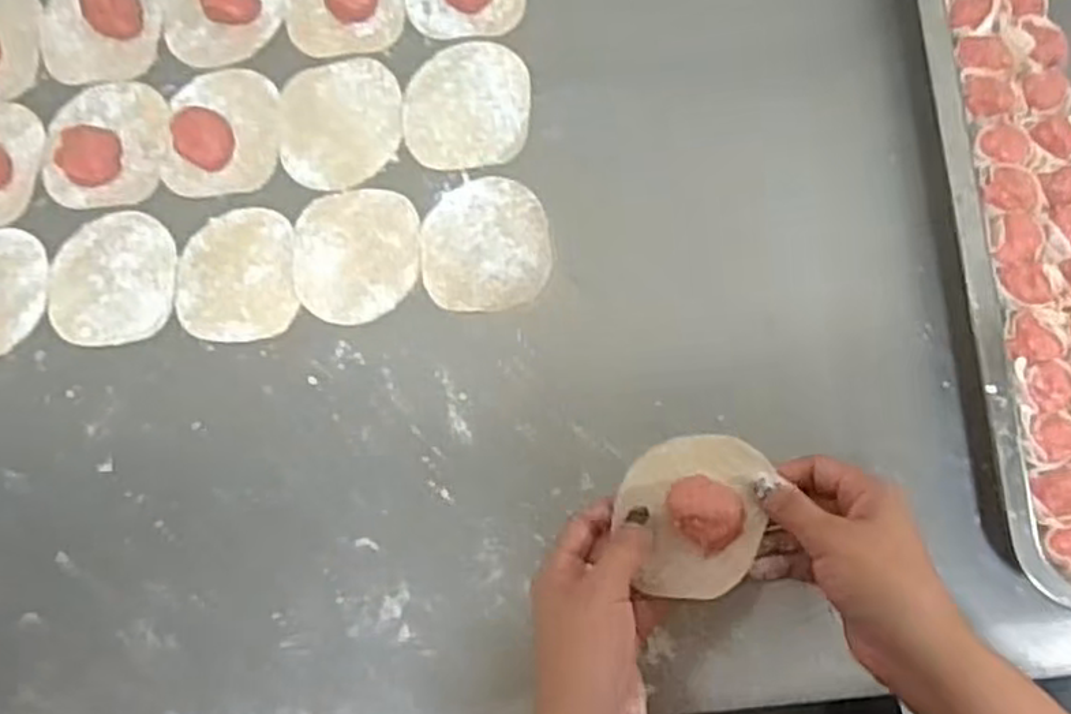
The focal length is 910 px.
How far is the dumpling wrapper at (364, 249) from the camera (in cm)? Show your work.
Edge pixels: (357, 190), (357, 326)
Real span ≈ 8.3 cm
Apparent span = 326 - 190 = 136 px
Depth = focal length × real span / apparent span = 910 × 8.3 / 136 = 55.5 cm
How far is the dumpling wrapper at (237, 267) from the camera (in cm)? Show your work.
Edge pixels: (237, 210), (237, 344)
Real span ≈ 8.2 cm
Apparent span = 344 - 210 = 134 px
Depth = focal length × real span / apparent span = 910 × 8.2 / 134 = 55.7 cm
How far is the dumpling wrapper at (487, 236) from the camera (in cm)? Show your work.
Edge pixels: (488, 175), (487, 314)
Real span ≈ 8.4 cm
Apparent span = √((488 - 487)² + (314 - 175)²) = 139 px
Depth = focal length × real span / apparent span = 910 × 8.4 / 139 = 55.0 cm
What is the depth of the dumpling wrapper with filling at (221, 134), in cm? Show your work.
Edge pixels: (221, 71), (221, 198)
Real span ≈ 7.9 cm
Apparent span = 198 - 71 = 127 px
Depth = focal length × real span / apparent span = 910 × 7.9 / 127 = 56.6 cm
